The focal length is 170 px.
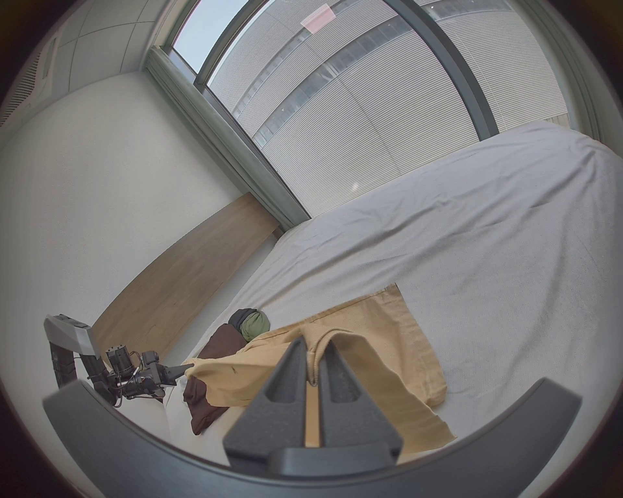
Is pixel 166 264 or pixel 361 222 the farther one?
pixel 166 264

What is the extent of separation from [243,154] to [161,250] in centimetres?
86.2

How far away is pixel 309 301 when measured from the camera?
0.482m

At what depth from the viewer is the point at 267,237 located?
1.400m

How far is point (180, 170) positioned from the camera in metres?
1.010

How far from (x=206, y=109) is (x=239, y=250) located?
1.151m

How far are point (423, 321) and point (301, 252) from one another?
0.658 m

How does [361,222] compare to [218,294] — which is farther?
[218,294]

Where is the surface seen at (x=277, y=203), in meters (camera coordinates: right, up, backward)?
(-0.270, 0.365, -1.295)

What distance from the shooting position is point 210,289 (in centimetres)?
91.1

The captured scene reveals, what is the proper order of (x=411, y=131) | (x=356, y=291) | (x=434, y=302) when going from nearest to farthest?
(x=434, y=302), (x=356, y=291), (x=411, y=131)

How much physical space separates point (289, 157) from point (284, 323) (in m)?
1.143

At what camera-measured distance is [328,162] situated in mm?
1087

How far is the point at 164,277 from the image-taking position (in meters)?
0.744

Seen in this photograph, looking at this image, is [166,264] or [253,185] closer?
[166,264]

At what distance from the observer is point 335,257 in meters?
0.580

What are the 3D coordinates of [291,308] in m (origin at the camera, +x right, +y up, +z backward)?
(-0.063, -0.185, -0.510)

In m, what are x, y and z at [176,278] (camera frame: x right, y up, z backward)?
(-0.766, -0.166, -0.789)

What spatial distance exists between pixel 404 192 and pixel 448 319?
0.598 meters

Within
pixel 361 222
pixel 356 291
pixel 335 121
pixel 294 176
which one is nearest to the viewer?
pixel 356 291

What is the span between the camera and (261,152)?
1.215 metres

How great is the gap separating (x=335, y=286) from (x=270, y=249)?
102.0 centimetres

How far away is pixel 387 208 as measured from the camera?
2.067 feet
